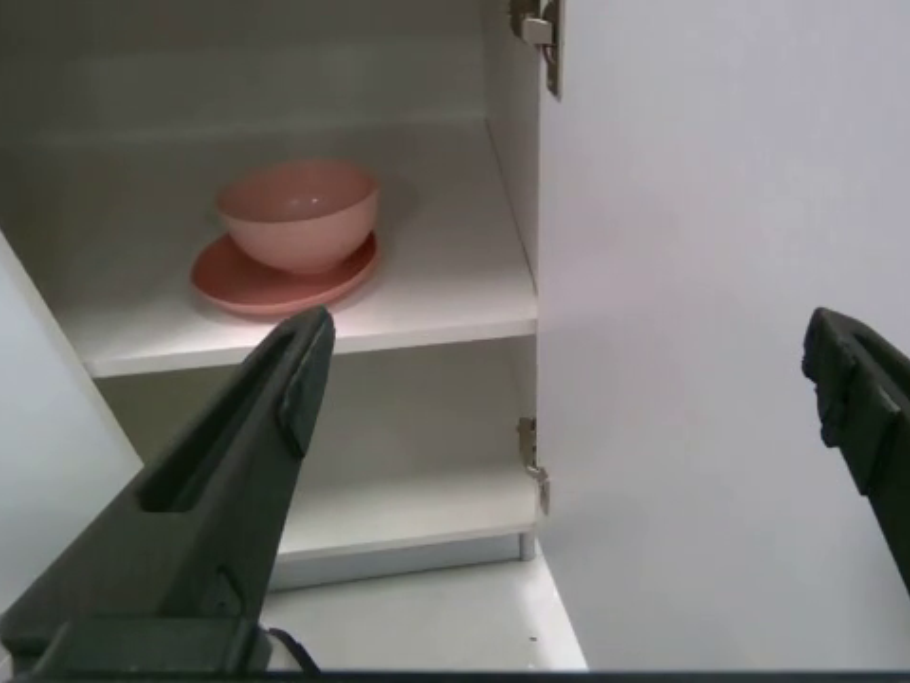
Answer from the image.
Question: Suppose the image is mirrored so that its top and bottom trade places. Is the small pink dish at (x=249, y=287) then on the left or right side?
Answer: Left

Question: Which side of the small pink dish at (x=249, y=287) do I nudge, right or left, so it ends up farther from the middle of the image?
Answer: Right

